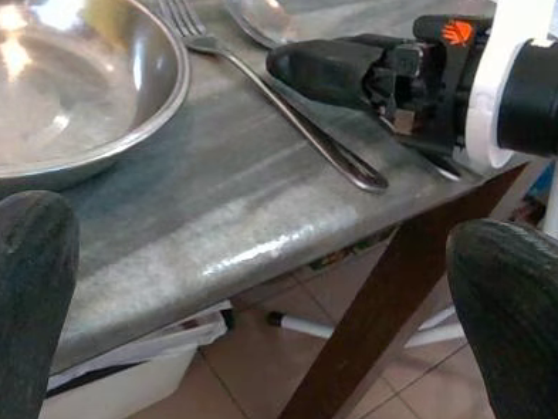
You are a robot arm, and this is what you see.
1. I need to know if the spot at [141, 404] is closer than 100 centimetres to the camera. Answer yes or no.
Yes.
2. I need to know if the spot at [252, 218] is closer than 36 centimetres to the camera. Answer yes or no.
Yes.
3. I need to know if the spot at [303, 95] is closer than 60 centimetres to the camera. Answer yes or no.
Yes.
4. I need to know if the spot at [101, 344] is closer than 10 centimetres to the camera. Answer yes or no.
No.
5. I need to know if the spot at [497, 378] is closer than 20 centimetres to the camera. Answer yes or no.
Yes.
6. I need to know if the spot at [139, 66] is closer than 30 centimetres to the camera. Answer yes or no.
Yes.
